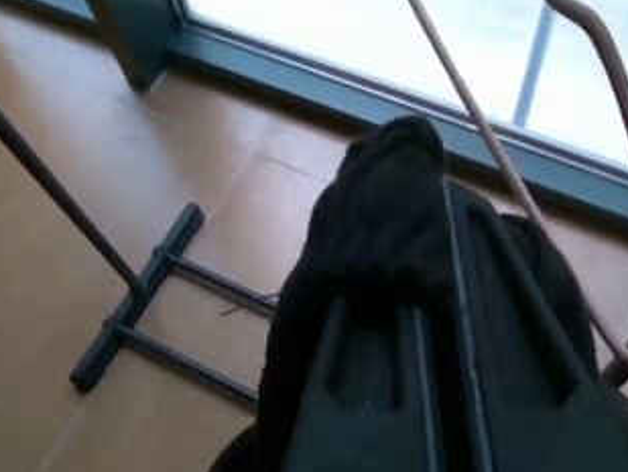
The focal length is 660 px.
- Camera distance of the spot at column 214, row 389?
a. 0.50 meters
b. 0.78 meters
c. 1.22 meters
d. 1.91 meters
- c
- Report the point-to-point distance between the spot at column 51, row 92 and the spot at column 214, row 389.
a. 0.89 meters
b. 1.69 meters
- a
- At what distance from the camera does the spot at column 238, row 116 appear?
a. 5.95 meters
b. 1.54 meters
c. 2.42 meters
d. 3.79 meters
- b
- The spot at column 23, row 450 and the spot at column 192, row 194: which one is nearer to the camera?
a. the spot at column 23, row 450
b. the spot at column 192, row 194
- a
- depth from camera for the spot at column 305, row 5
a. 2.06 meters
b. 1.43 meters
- b
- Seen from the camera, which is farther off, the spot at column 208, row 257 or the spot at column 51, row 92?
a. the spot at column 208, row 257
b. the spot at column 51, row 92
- b
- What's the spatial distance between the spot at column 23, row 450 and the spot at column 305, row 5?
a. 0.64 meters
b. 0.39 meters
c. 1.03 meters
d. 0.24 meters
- c
